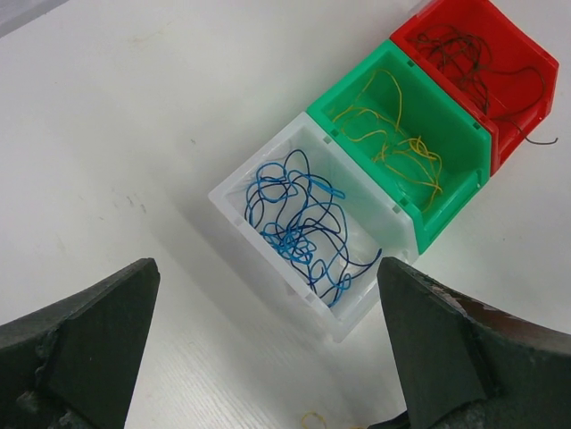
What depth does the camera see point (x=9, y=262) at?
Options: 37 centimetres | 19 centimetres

37 centimetres

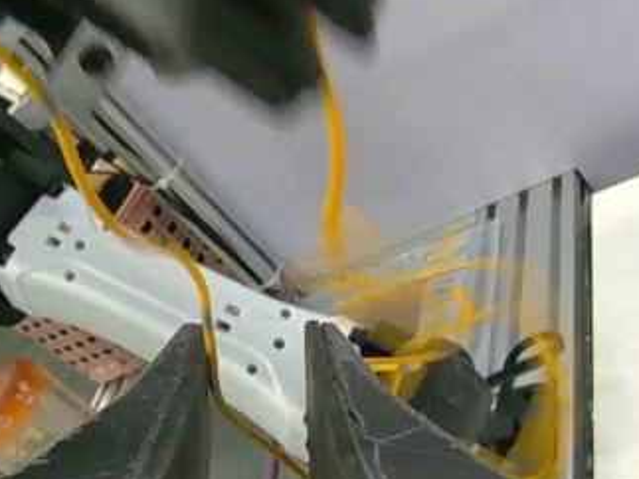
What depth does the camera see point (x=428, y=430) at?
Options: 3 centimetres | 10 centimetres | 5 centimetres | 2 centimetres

10 centimetres

